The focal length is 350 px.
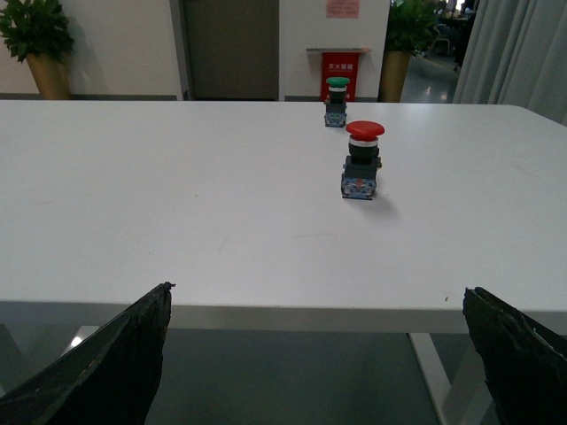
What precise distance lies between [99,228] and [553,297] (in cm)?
37.9

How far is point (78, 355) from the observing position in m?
0.068

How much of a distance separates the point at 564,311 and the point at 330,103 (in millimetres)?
438

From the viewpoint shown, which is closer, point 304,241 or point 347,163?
point 304,241

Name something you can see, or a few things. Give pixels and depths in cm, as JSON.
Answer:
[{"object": "red-capped button", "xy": [361, 160], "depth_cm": 34.8}]

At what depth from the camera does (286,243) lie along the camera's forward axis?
1.008 ft

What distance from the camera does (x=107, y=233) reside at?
322 mm

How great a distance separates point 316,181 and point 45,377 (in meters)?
0.362

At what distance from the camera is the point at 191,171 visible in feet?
1.447

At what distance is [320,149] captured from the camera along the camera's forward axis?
50.4cm

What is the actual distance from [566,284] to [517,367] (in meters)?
0.246

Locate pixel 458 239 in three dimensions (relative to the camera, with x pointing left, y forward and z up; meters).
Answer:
(-0.156, 0.312, -0.020)

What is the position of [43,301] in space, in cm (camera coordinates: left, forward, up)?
(17.1, 24.9, -6.0)

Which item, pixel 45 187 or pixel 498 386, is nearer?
pixel 498 386

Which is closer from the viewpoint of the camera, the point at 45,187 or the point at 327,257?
the point at 327,257

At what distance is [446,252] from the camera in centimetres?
29.6

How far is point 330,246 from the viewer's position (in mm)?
302

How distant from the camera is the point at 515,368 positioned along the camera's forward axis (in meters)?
0.079
